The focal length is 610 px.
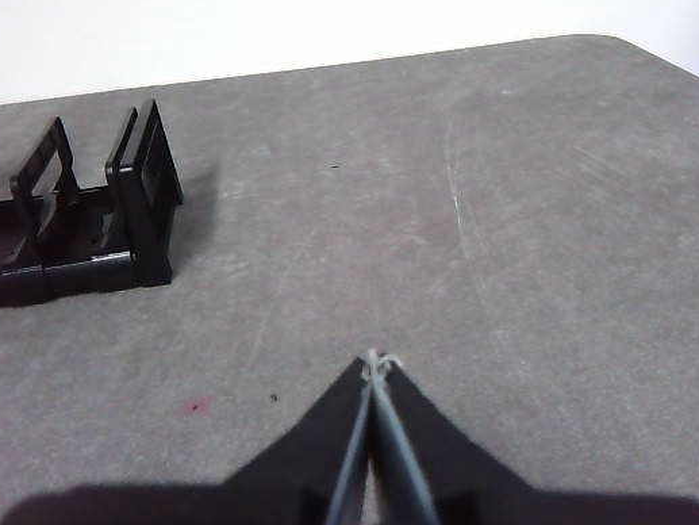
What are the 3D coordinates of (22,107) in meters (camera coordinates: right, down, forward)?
(-0.365, -0.174, 0.701)

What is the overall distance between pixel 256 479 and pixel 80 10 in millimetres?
721

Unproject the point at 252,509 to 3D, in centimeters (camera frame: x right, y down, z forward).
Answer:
(-0.9, 2.2, 5.6)

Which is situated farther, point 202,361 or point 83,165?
point 83,165

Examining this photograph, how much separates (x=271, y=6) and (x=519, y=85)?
293 mm

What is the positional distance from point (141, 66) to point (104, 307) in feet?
1.443

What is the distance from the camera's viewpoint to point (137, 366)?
320mm

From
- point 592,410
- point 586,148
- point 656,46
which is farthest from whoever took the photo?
point 656,46

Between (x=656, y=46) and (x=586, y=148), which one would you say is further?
(x=656, y=46)

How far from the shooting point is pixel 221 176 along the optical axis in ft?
1.652

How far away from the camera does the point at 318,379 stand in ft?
0.983

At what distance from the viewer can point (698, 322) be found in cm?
30.6

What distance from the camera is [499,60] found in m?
0.701

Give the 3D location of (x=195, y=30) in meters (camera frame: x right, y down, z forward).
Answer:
(-0.174, -0.263, 0.697)

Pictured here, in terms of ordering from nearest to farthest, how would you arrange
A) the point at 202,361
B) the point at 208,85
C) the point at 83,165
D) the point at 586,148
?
the point at 202,361
the point at 586,148
the point at 83,165
the point at 208,85

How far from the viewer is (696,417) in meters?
0.259

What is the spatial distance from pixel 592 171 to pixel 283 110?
1.032ft

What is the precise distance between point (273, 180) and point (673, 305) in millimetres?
302

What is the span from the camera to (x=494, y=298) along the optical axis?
0.339 m

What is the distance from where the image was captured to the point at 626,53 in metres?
0.684

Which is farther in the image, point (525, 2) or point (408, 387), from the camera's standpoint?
point (525, 2)

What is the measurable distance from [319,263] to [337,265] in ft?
0.038

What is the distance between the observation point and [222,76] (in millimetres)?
728
